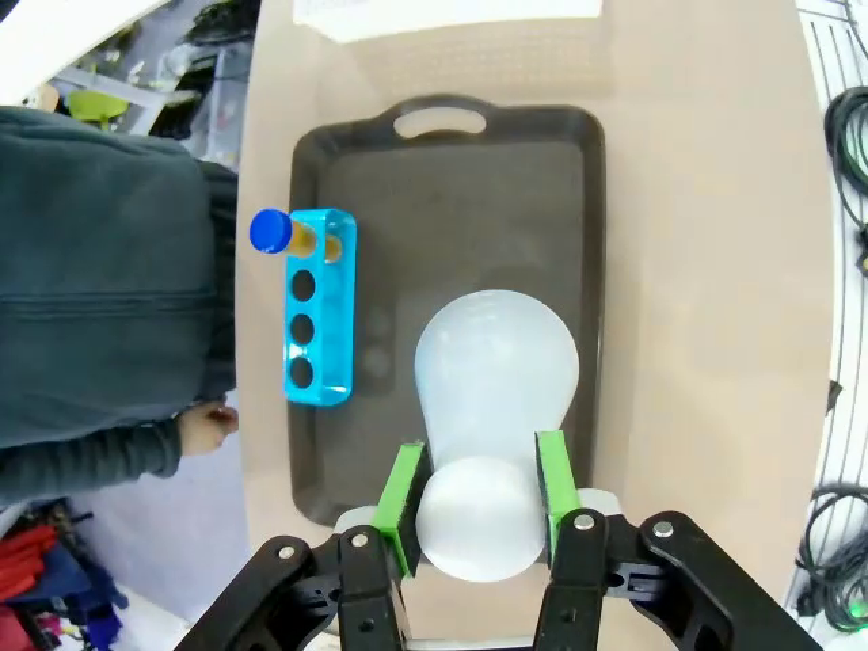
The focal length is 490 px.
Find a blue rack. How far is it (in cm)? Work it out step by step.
Position in the image: (331, 327)
Opposite edges: (318, 407), (322, 209)
Span in the image = sqrt((322 - 318)^2 + (407 - 209)^2) = 198 px
Real span: about 17.2 cm
Depth = focal length * real span / span in the image = 490 * 17.2 / 198 = 42.6 cm
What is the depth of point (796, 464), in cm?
35.1
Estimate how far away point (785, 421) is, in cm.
35.4
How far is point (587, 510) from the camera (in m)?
0.11
